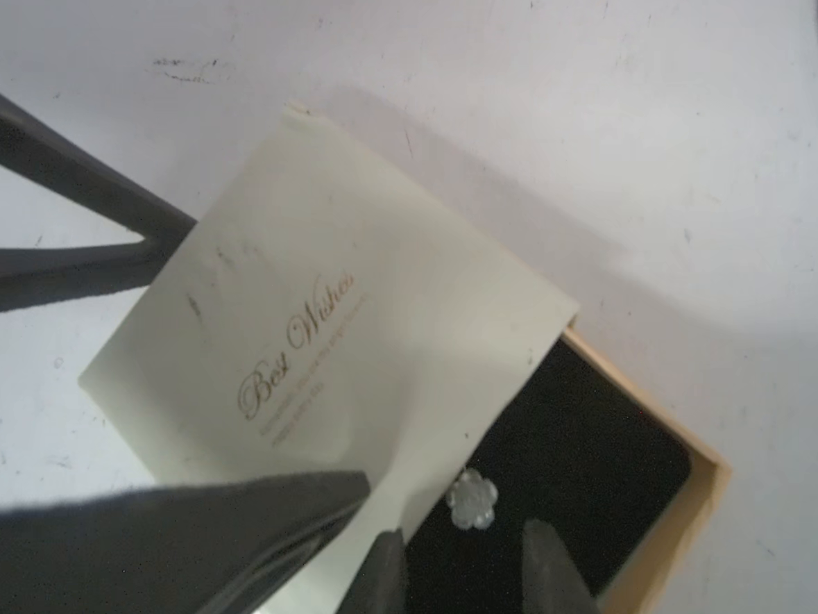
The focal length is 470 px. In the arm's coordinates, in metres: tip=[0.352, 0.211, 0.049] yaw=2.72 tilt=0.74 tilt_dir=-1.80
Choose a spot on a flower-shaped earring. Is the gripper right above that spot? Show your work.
Flower-shaped earring: at (473, 500)
Where the gripper would land: (451, 516)
Offset right in the image ≈ 0.005 m
Offset up in the image ≈ 0.004 m
Image right, in the arm's axes = (cos(yaw), sin(yaw)) = (cos(2.72), sin(2.72)) = (-0.912, 0.409)
Image up, in the arm's axes = (-sin(yaw), cos(yaw)) = (-0.409, -0.912)
Move = offset right × image right + offset up × image up = 0.005 × (-0.912, 0.409) + 0.004 × (-0.409, -0.912) = (-0.006, -0.002) m
New position = tip + move = (0.352, 0.211) + (-0.006, -0.002) = (0.346, 0.209) m
Distance to move = √((-0.006)² + (-0.002)²) = 0.006 m
Lined up (within 0.02 m)? 0.006 < 0.02, so yes
